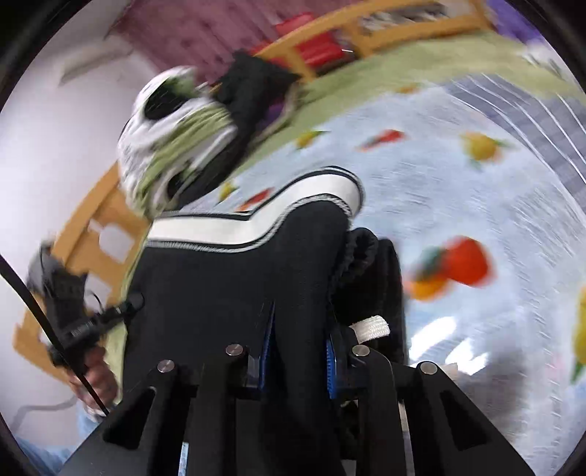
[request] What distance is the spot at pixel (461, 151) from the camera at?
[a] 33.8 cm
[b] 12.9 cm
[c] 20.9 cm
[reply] [c]
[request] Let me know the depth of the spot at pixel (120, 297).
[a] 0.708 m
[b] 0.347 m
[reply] [a]
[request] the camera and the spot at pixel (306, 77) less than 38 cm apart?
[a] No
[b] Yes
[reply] [a]
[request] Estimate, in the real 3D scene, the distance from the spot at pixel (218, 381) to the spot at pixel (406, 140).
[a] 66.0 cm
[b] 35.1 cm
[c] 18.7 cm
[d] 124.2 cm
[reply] [b]
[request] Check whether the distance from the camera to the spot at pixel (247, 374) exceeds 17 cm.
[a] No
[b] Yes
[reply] [a]
